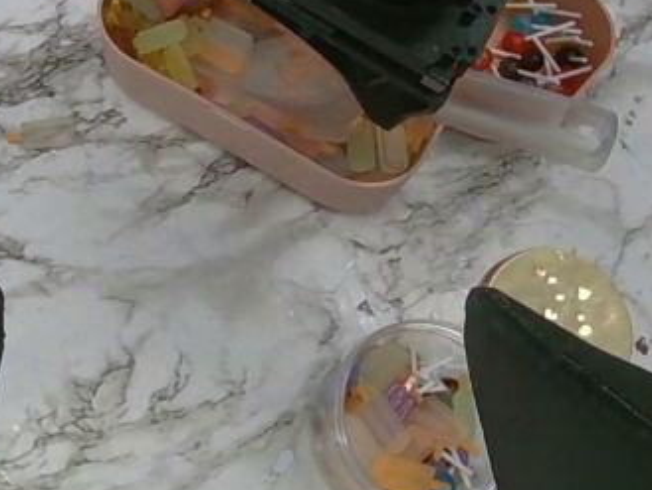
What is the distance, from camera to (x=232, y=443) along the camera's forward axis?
1.224ft

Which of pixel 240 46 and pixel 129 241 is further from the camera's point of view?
pixel 240 46

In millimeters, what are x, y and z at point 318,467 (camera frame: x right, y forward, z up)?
(-4, 378, -106)

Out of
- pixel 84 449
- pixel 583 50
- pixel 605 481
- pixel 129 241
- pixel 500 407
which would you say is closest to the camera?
pixel 605 481

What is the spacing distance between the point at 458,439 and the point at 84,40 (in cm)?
29.2

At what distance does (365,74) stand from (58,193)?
17.3 cm

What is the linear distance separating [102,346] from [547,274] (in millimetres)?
235

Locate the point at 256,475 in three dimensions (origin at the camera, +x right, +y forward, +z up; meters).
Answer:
(-0.033, 0.370, -0.108)

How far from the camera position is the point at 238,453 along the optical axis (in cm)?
37.2

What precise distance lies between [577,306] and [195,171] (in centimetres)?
21.5

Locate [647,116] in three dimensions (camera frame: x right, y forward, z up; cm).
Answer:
(19.6, 48.8, 8.0)

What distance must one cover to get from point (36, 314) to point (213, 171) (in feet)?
0.386

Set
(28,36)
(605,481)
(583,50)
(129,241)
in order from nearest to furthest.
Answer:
(605,481) < (129,241) < (28,36) < (583,50)

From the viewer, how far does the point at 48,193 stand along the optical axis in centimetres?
39.5

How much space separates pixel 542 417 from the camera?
4.44 inches

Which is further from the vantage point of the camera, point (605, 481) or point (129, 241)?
point (129, 241)

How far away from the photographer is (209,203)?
1.348ft

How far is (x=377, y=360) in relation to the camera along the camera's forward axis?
0.368 m

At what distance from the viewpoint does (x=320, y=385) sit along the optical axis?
391 mm

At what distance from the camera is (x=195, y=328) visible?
1.271 ft

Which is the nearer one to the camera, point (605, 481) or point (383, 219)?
point (605, 481)

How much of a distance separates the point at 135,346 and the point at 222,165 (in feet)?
0.355

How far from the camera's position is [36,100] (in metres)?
0.410
